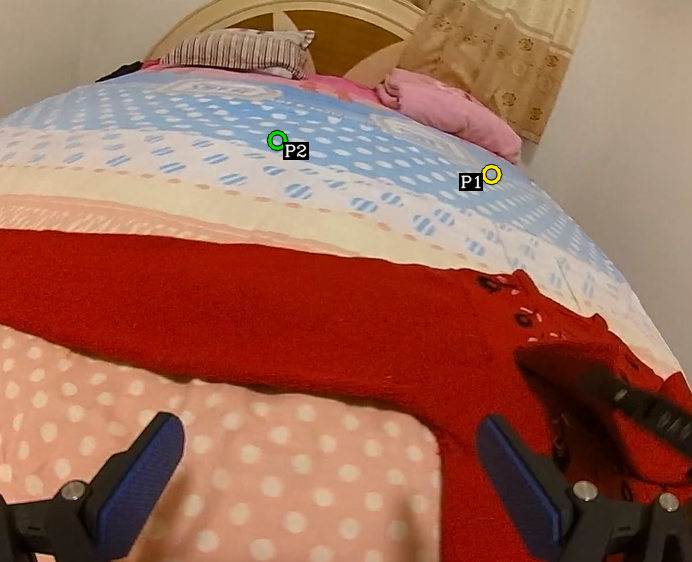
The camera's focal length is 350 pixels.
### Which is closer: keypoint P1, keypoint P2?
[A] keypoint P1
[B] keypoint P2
B

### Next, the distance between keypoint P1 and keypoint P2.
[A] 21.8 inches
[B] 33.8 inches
A

